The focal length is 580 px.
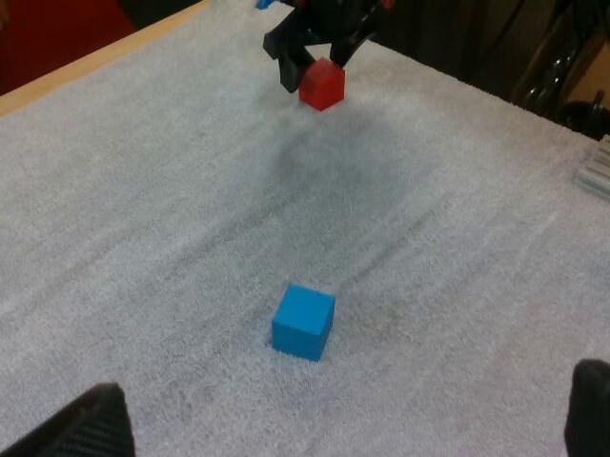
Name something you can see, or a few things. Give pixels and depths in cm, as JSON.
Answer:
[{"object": "red cube", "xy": [321, 85], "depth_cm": 60.1}]

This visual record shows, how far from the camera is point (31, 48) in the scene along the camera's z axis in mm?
930

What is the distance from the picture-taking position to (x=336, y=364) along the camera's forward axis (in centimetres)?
43.2

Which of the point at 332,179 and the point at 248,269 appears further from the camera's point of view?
the point at 332,179

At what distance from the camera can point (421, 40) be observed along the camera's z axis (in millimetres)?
1400

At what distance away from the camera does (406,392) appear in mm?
419

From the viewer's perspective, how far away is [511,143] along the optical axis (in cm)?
59.5

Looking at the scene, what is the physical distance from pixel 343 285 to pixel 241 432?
0.472 ft

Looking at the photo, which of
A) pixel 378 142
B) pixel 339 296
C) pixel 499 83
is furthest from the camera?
pixel 499 83

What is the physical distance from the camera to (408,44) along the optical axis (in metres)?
1.392

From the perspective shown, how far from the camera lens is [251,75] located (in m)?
0.659

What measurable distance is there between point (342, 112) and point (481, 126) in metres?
0.147

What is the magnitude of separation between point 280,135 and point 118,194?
0.170 meters

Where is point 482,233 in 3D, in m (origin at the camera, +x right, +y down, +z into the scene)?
(0.147, -0.005, 0.516)

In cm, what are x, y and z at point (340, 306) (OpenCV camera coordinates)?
(1.9, 5.4, 46.4)

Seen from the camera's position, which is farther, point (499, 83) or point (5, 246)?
point (499, 83)

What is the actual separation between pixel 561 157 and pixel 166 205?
389 mm

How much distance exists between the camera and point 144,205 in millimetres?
531
